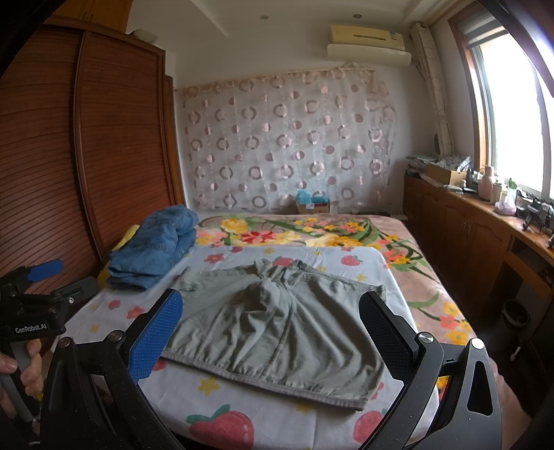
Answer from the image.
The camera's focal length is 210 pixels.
the point at (392, 189) camera range ... 1.94 m
the point at (322, 155) camera range ... 2.00 m
the point at (207, 105) camera range ... 1.94 m
the point at (356, 234) camera range ... 1.24 m
